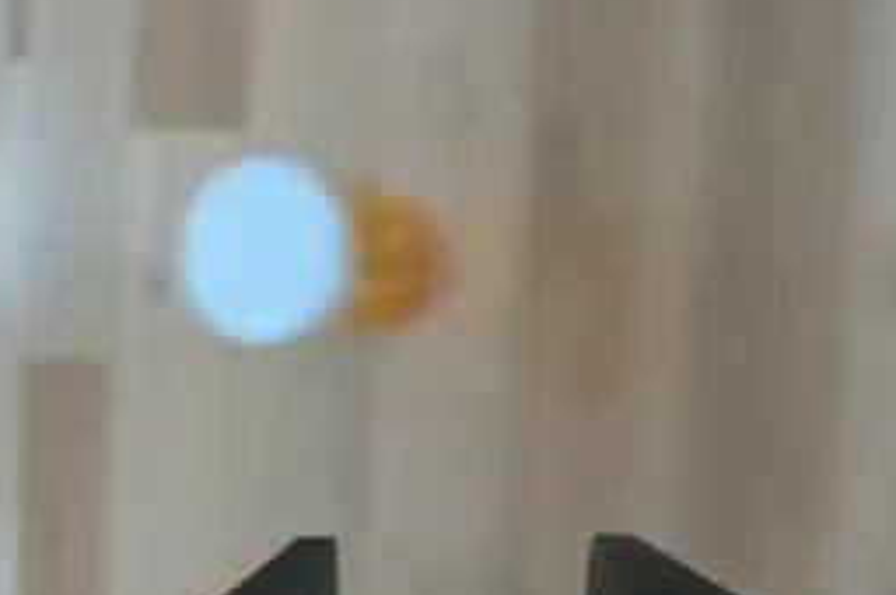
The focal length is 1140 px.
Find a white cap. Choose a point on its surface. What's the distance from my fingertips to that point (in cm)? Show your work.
Where the fingertips would meet: at (468, 580), depth ≈ 10.9 cm
White cap: at (264, 253), depth ≈ 27.0 cm
Forward = object depth - fingertip depth = 27.0 - 10.9 = 16.1 cm
Right of the fingertips ≈ -3.3 cm
Down from the fingertips ≈ -5.0 cm
Total distance = √(forward² + right² + down²) = √(16.1² + (-3.3)² + (-5.0)²) = 17.2 cm
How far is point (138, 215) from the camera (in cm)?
36.7
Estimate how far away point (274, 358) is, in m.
0.346
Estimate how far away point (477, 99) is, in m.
0.314
